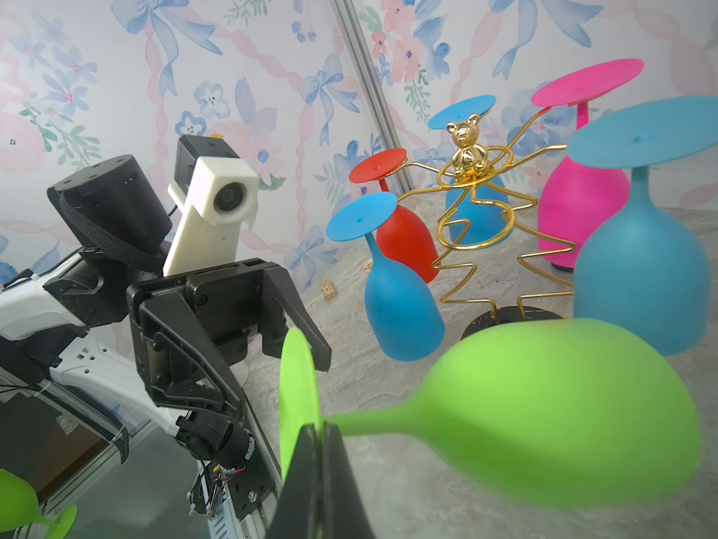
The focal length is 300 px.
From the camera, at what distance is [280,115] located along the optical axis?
0.717 m

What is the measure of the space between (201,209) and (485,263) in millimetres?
573

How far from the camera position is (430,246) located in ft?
1.409

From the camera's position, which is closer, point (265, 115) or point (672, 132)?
point (672, 132)

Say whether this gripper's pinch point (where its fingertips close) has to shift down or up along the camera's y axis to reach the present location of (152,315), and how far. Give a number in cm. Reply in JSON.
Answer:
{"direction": "up", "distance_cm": 2.7}

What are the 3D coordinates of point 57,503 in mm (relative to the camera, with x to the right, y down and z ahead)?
(-686, 502, 597)

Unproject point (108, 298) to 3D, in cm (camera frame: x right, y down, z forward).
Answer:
(-21.6, 2.3, 23.3)

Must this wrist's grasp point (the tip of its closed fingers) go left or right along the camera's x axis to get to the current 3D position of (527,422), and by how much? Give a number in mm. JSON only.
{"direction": "right", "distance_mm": 78}

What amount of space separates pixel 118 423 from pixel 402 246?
2.497 ft

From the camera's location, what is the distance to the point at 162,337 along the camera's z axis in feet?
0.494

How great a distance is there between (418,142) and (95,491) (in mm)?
1113

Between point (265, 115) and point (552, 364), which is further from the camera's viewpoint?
point (265, 115)

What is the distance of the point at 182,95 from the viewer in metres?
0.575

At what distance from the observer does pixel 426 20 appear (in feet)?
2.155

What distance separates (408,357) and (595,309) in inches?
6.77

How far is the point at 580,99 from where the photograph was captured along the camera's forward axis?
284 mm

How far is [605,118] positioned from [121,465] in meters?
0.948

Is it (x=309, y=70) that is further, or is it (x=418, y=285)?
(x=309, y=70)

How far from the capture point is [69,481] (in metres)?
0.629

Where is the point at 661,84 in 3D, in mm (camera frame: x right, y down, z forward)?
(427, -249, 498)

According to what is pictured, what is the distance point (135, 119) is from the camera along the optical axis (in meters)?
0.533

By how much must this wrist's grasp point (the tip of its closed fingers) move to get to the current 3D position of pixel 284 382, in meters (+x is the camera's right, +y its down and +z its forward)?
(-0.019, -0.004, 0.036)

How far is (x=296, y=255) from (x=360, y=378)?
0.410m

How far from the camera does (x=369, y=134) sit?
0.900m

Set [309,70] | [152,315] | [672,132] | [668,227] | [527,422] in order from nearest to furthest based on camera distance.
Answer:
1. [527,422]
2. [152,315]
3. [672,132]
4. [668,227]
5. [309,70]

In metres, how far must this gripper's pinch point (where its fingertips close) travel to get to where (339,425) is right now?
0.029

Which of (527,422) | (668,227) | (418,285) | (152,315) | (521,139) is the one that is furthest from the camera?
(521,139)
